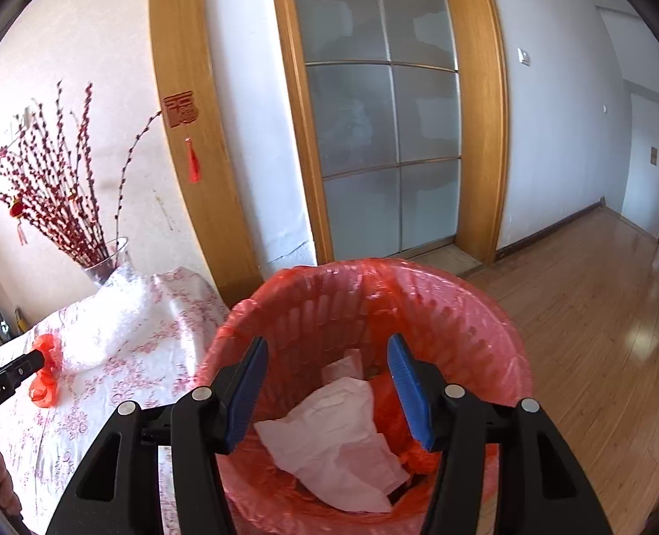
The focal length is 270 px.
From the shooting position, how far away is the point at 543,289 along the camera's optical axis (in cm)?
115.4

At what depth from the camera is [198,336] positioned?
256mm

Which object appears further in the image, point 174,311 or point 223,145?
point 223,145

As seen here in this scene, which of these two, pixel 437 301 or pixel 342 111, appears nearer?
pixel 437 301

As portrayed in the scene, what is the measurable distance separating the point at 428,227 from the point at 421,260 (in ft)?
0.639

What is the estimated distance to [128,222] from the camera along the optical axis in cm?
64.9

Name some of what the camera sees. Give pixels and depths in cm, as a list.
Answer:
- lined bin (460, 320): 25.6 cm

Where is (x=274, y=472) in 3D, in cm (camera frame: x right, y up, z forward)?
(-4.2, -15.6, 15.8)

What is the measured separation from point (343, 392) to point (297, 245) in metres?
0.681

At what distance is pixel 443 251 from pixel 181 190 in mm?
1441

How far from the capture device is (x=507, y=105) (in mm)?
887

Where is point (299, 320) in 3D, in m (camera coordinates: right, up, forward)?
(-0.034, -0.060, 0.300)

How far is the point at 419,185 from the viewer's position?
1318 mm

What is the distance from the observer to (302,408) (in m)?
0.264

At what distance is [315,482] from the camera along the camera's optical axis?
7.18 inches

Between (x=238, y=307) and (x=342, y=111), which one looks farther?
(x=342, y=111)

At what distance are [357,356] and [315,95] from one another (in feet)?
3.388

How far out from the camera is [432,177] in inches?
51.78
